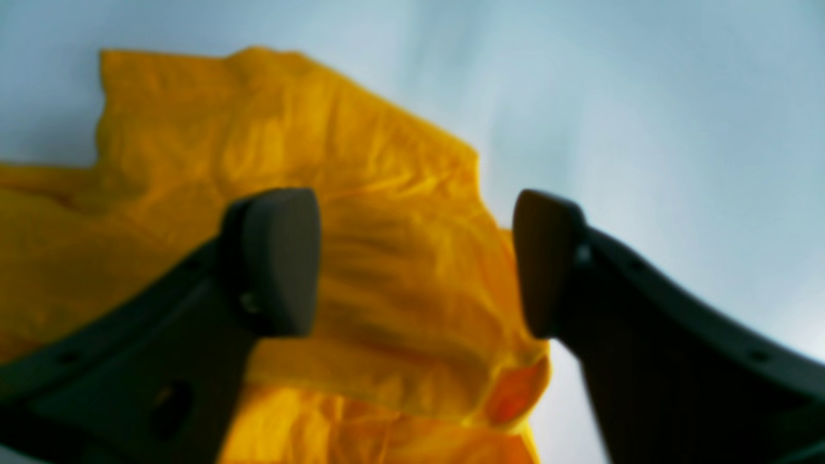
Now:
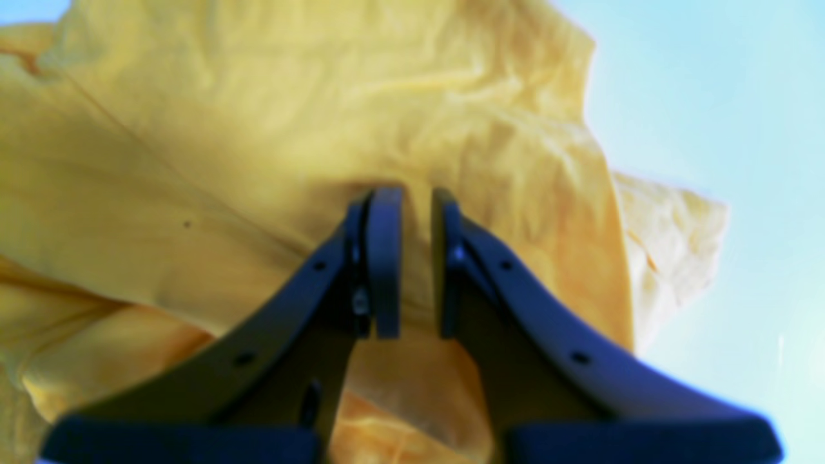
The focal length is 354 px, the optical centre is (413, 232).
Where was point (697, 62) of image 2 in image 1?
[605, 140]
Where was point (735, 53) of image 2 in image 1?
[628, 135]
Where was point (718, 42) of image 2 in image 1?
[617, 128]
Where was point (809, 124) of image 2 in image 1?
[675, 179]
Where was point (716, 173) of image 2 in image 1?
[620, 210]
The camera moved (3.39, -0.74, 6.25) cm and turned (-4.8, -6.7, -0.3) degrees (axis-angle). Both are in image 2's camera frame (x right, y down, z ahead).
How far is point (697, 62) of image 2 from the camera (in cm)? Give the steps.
Same point in image 1: (605, 140)
Lens distortion: small
Without the rotation = (605, 140) rotated by (4.8, 6.7, 0.3) degrees = (669, 100)
Disparity in y = 100 - 62 = 38 px
Pixels from centre = 100 - 232 = -132 px
Depth = (focal length · move down - pixels from centre · move ahead) / disparity = (354 · (-0.74) - (-132) · 6.25) / 38 = (-261.96 - (-825)) / 38 = 563.04 / 38 = 14.8 cm
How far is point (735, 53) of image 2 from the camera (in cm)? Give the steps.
Same point in image 1: (628, 135)
Lens distortion: small
Without the rotation = (628, 135) rotated by (4.8, 6.7, 0.3) degrees = (697, 94)
Disparity in y = 94 - 53 = 41 px
Pixels from centre = 94 - 232 = -138 px
Depth = (focal length · move down - pixels from centre · move ahead) / disparity = (354 · (-0.74) - (-138) · 6.25) / 41 = (-261.96 - (-862.5)) / 41 = 600.54 / 41 = 14.6 cm
